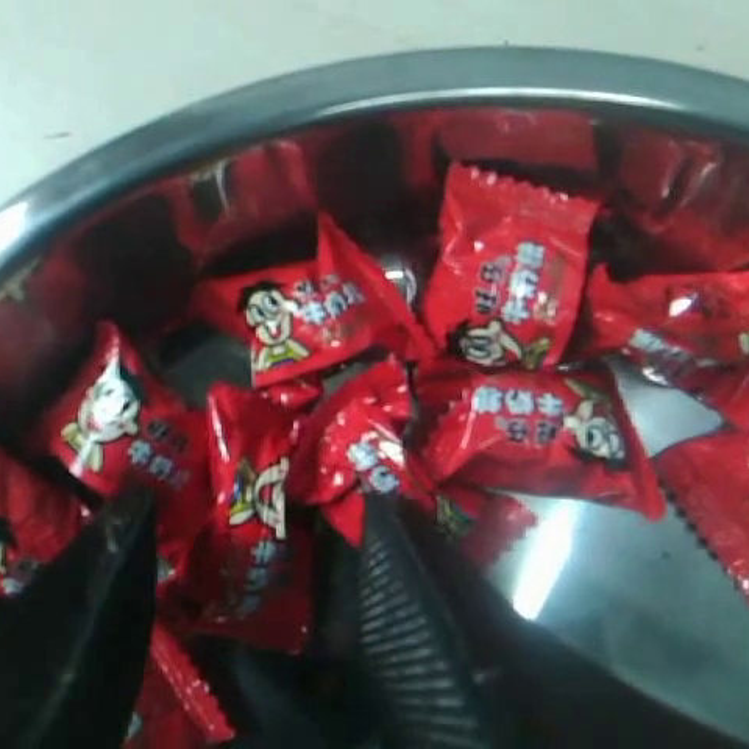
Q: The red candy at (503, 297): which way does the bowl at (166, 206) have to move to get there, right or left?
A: Right.
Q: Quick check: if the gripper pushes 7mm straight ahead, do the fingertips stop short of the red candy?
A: Yes.
